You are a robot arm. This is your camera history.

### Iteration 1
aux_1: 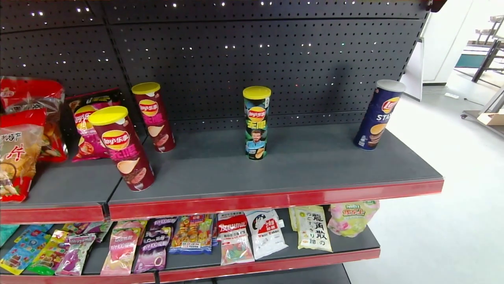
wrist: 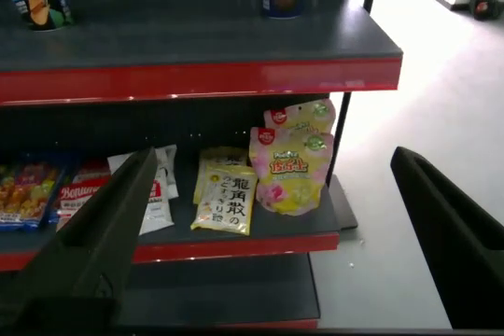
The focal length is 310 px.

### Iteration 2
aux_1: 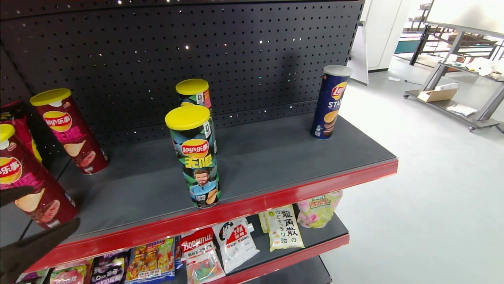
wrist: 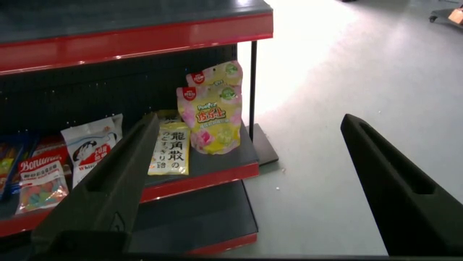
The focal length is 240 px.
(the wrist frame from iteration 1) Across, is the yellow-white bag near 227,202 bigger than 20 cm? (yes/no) No.
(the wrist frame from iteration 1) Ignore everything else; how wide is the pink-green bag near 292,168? 15.6 cm.
